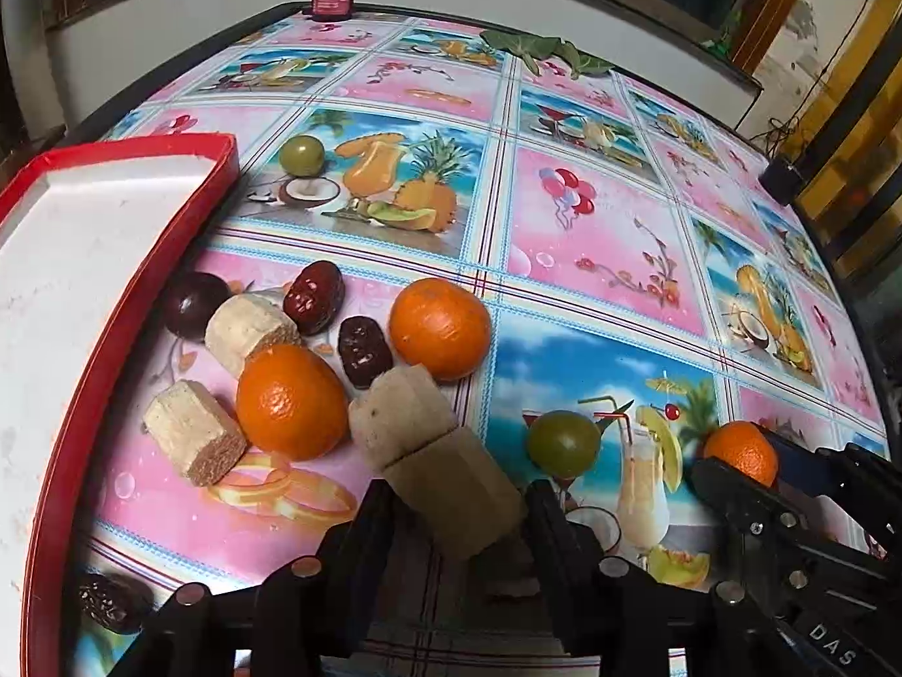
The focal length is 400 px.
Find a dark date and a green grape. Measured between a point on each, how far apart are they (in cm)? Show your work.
Dark date: at (365, 352), depth ~ 13.3 cm
Green grape: at (564, 441), depth ~ 13.1 cm
Offset across the image ~ 7.3 cm
Depth offset = 13.3 - 13.1 = 0.2 cm
Total distance = sqrt(offset across the image**2 + depth offset**2) = sqrt(7.3**2 + 0.2**2) = 7.3 cm
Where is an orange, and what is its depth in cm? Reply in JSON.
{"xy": [291, 405], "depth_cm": 10.6}
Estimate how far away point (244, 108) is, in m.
0.216
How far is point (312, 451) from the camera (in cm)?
11.4
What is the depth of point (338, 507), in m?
0.123
